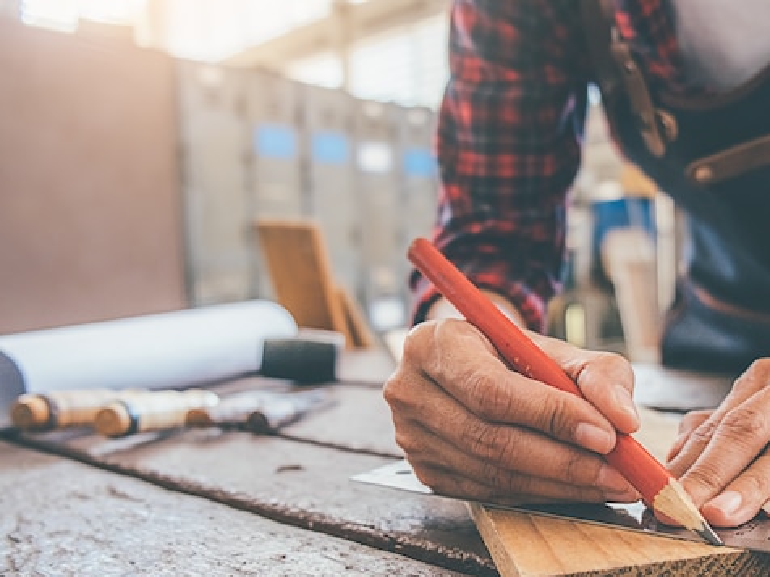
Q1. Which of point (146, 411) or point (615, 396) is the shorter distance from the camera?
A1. Point (615, 396)

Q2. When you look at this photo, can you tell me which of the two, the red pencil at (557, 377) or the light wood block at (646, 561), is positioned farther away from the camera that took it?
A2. The red pencil

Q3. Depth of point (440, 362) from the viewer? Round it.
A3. 48 centimeters

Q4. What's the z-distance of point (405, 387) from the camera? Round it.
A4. 50 centimeters

